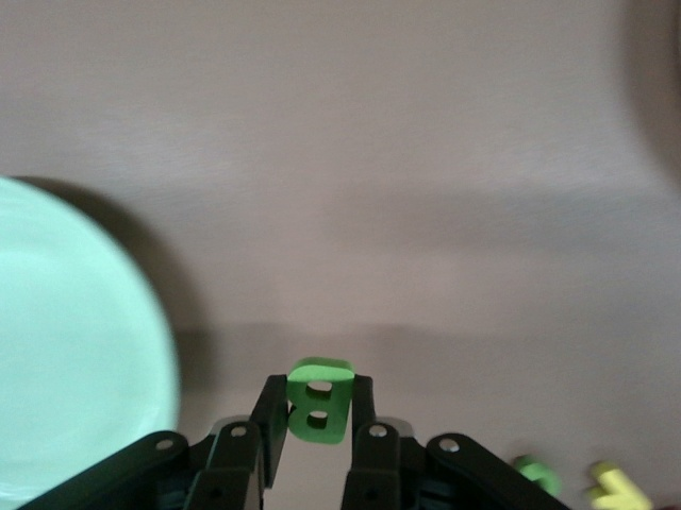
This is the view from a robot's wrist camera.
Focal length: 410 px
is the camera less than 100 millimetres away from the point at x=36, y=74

nope

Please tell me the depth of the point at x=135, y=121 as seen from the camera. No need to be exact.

Relative to the camera, the point at x=135, y=121 sits at a depth of 206 millimetres.

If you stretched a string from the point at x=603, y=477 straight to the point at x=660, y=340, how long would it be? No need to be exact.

distance from the point at x=603, y=477 to the point at x=660, y=340 is roughly 81 millimetres

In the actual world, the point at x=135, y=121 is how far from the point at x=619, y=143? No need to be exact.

The estimated distance from the point at x=619, y=143 to the point at x=135, y=121 is 243 millimetres.

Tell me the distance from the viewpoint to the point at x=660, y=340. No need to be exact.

Seen from the camera, the point at x=660, y=340 lies at a depth of 219 millimetres.

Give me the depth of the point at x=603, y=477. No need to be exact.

Seen from the camera, the point at x=603, y=477 lies at a depth of 224 millimetres.

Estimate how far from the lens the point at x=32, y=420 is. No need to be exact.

The distance from the camera to the point at x=32, y=420 is 226 millimetres.

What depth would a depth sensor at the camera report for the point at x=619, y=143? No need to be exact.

The camera sees the point at x=619, y=143 at a depth of 204 millimetres.

